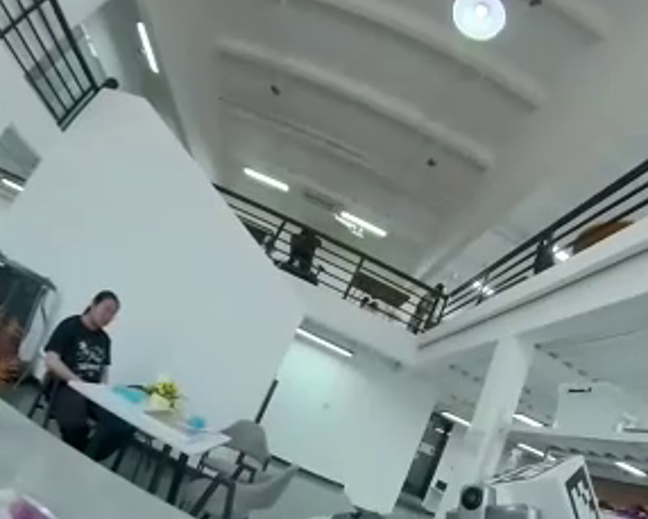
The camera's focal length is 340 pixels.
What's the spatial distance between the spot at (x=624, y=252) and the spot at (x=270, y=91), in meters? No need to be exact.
6.27 m.
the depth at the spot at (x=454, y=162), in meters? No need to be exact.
5.89 m.
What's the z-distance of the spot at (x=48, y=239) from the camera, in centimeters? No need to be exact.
337 cm.
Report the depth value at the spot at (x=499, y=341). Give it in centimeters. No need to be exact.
288 cm.
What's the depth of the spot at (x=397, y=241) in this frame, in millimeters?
7728 mm.
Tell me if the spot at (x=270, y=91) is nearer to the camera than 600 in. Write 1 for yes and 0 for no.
1
